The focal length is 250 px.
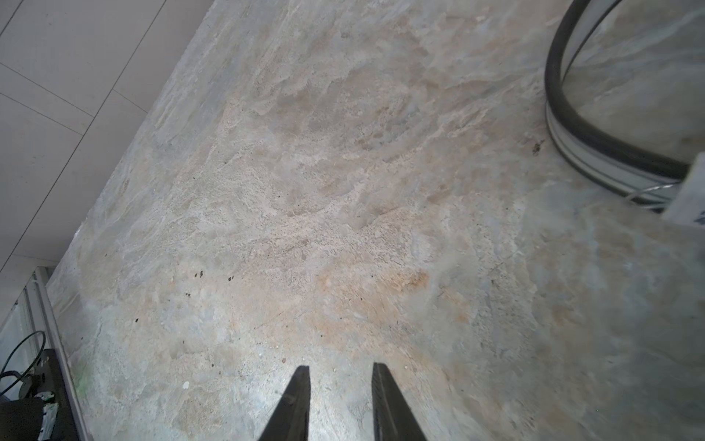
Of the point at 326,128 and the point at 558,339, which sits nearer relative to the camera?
the point at 558,339

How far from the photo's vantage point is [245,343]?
226 mm

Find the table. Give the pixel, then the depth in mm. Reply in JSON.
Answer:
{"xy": [305, 191], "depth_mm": 245}

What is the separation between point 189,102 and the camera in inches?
15.92

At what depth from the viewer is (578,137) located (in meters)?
0.132

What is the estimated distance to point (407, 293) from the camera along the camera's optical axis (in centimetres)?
17.7

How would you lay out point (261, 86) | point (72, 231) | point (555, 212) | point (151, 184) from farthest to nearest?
point (72, 231)
point (151, 184)
point (261, 86)
point (555, 212)

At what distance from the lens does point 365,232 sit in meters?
0.205

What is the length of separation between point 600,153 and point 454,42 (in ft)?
0.509

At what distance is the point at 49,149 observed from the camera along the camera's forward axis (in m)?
0.435

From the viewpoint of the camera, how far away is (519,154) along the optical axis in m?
0.171

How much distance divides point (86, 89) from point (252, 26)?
1.066ft

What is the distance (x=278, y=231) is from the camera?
0.805 ft

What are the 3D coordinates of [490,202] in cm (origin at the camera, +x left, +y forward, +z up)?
(-10.4, 17.0, 2.2)

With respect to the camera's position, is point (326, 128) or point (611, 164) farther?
point (326, 128)

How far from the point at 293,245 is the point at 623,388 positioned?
22.3cm

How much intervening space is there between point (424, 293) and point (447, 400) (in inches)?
2.38

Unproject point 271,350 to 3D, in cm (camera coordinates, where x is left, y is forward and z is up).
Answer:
(5.8, 21.3, -9.0)
